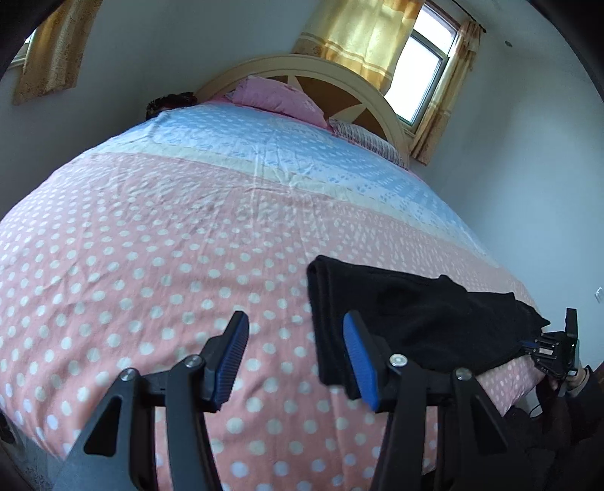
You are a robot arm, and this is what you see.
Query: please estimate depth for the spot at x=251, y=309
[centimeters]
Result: 17.4 cm
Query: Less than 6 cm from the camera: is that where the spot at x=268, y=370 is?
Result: no
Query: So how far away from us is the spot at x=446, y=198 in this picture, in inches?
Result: 79.7 in
